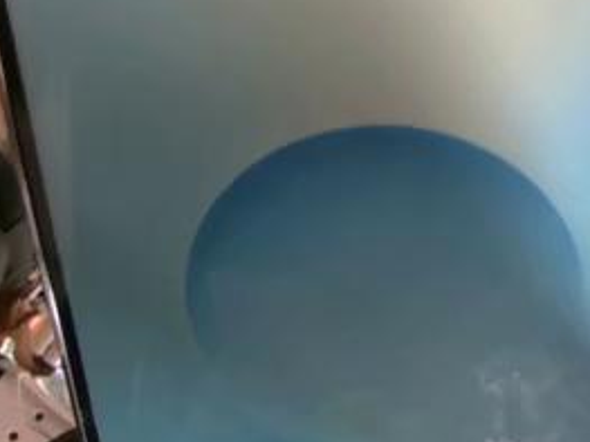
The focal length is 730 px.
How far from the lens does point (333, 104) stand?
2.74 inches

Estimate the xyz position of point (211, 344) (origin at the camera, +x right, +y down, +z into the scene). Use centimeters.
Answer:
(-0.9, 1.4, 8.3)

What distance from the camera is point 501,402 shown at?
8.2cm

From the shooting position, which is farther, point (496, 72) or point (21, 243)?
point (21, 243)

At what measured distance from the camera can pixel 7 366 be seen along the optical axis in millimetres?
490

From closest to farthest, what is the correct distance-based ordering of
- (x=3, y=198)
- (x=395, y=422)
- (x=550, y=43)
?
(x=550, y=43) < (x=395, y=422) < (x=3, y=198)

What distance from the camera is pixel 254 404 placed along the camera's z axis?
86 mm

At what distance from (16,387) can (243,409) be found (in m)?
0.444

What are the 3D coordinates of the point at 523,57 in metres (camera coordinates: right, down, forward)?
(0.021, -0.015, 0.065)

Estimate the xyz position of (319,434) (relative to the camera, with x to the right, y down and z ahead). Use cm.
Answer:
(0.3, 2.5, 8.7)

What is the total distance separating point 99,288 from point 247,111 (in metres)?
0.026

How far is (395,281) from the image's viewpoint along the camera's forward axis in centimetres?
7.7

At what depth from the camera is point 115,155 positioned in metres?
0.075

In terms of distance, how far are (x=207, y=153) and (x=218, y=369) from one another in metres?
0.026

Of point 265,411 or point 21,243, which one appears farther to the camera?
point 21,243

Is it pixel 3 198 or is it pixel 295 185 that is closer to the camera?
pixel 295 185

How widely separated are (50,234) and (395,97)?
3.9 cm

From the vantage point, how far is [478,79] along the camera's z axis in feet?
0.219

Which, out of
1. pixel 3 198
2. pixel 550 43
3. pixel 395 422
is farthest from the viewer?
pixel 3 198

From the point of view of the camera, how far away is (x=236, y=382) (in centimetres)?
8.5

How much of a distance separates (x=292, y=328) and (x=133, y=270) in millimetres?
18

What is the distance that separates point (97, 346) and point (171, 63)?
3.4cm

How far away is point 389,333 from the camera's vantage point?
8.0 centimetres
